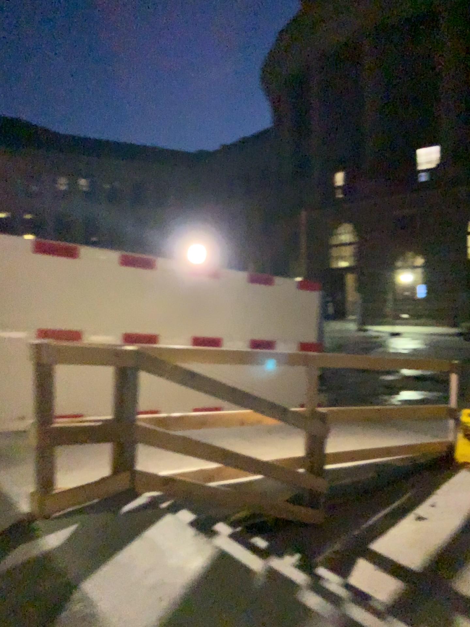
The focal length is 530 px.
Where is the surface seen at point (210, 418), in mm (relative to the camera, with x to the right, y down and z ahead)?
(-191, 915, 4297)

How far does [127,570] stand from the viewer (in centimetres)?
255

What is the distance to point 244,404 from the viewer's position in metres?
4.26

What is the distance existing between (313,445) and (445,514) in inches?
53.5

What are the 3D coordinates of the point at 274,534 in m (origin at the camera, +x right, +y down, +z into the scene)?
(0.33, 1.85, 4.29)

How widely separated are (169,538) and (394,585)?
1872 millimetres

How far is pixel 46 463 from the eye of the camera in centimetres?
330

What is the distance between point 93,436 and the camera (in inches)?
138

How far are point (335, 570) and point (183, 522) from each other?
1463 millimetres

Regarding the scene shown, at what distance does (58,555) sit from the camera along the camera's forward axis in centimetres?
275

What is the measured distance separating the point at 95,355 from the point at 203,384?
877 mm

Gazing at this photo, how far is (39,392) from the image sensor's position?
3236 millimetres

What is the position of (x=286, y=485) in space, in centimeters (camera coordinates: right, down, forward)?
(47, 159, 469)

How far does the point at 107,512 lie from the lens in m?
3.25

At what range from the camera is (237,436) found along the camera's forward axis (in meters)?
4.48

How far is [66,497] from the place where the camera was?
3.47 m
